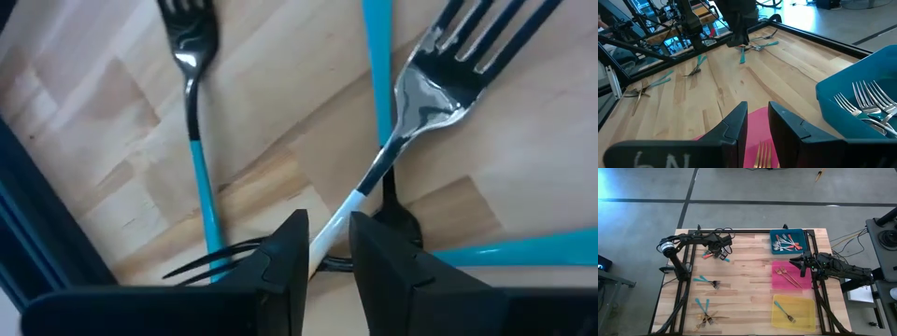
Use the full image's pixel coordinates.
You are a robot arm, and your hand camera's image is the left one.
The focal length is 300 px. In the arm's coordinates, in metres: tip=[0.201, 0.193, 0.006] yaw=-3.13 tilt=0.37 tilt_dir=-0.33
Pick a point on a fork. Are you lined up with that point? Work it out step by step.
Fork: pixel (411, 122)
Where the gripper would land: (337, 212)
Offset right in the picture ≈ 0.025 m
Offset up in the picture ≈ 0.037 m
Picture right, in the arm's axes = (cos(yaw), sin(yaw)) = (cos(-3.13), sin(-3.13)) = (-1.000, -0.012)
Picture up, in the arm's axes = (-sin(yaw), cos(yaw)) = (0.012, -1.000)
Move = offset right × picture right + offset up × picture up = 0.025 × (-1.000, -0.012) + 0.037 × (0.012, -1.000) = (-0.025, -0.037) m
Target = tip + move = (0.201, 0.193) + (-0.025, -0.037) = (0.176, 0.156) m
Length of the move = √((-0.025)² + (-0.037)²) = 0.045 m
Lined up (within 0.02 m)? 0.045 ≥ 0.02, so no
